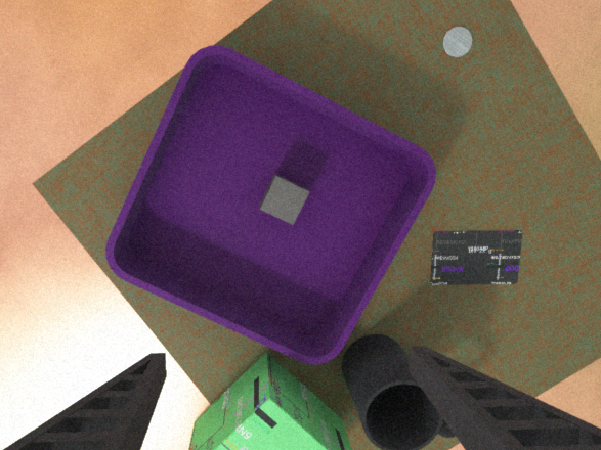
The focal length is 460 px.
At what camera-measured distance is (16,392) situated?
1.469 ft

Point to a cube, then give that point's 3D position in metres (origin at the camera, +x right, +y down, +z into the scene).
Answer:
(284, 198), at (-0.015, -0.023, 0.403)

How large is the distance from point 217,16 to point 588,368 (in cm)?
50.7

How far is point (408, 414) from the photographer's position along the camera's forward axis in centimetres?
43.5

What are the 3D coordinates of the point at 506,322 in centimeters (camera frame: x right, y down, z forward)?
(20.5, 9.8, 48.4)

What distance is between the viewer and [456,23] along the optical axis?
427 millimetres

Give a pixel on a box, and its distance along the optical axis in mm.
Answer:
(269, 430), 385 mm

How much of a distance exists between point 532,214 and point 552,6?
0.186m

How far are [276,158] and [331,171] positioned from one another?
5.2 centimetres

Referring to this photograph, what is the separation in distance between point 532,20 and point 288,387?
400 mm

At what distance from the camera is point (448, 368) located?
0.121 meters

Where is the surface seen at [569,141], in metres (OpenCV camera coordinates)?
(0.249, -0.078, 0.457)

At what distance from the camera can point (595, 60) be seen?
0.447 m

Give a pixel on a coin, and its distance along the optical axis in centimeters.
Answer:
(457,42), 42.8 centimeters

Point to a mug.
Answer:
(396, 406)

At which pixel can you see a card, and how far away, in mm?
(475, 257), 467 mm

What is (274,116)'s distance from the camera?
1.383 ft

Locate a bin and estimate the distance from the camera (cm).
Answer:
[244, 251], 44.1 cm

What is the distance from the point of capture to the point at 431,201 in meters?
0.454

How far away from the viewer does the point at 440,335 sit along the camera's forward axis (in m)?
0.480
